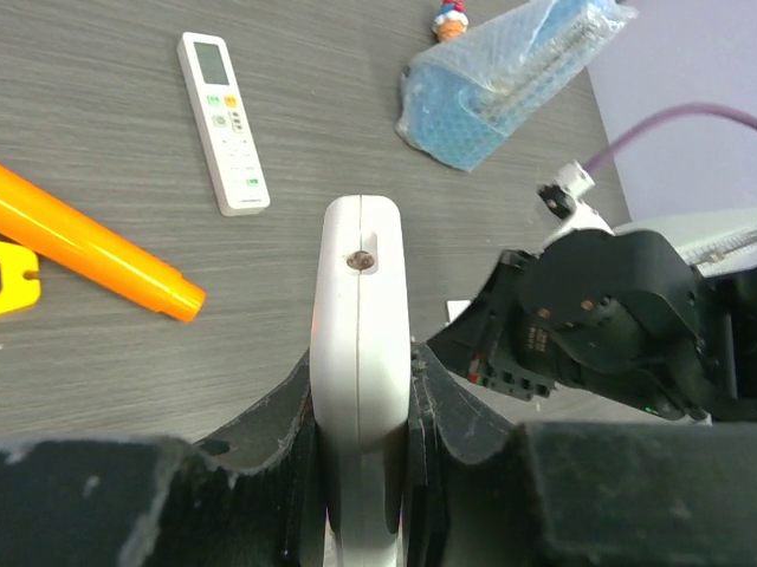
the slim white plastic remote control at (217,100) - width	3.9 cm
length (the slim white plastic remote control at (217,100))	15.4 cm
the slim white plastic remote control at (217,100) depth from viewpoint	40.0 cm
